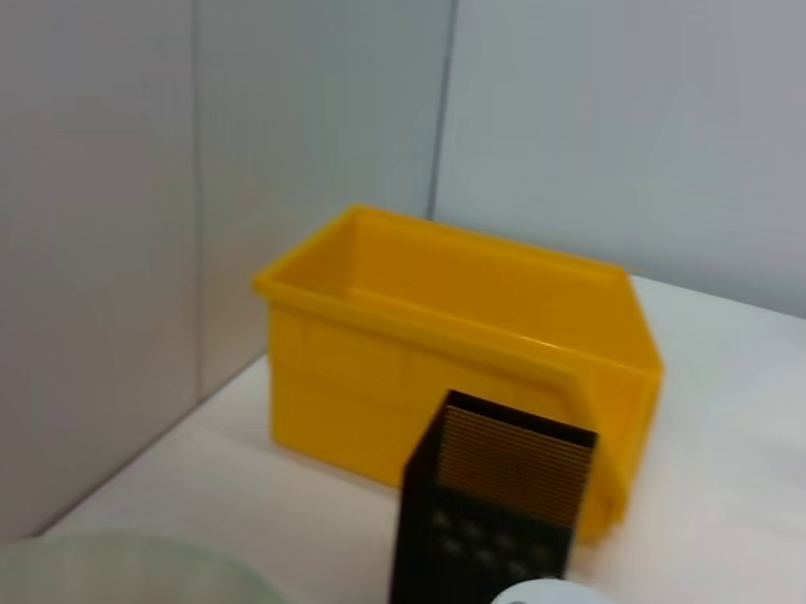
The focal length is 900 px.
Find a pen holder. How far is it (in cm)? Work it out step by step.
Position in the image: (496, 515)
Edges: (400, 491), (573, 534)
Size in the image = √((573 - 400)² + (534 - 491)²) = 178 px
True size ≈ 7.0 cm
Depth = focal length · true size / size in the image = 900 · 7.0 / 178 = 35.4 cm
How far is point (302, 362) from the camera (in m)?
0.52
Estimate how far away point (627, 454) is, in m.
0.49
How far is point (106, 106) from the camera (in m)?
0.45
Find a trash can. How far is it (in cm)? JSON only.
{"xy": [457, 337], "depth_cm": 46.4}
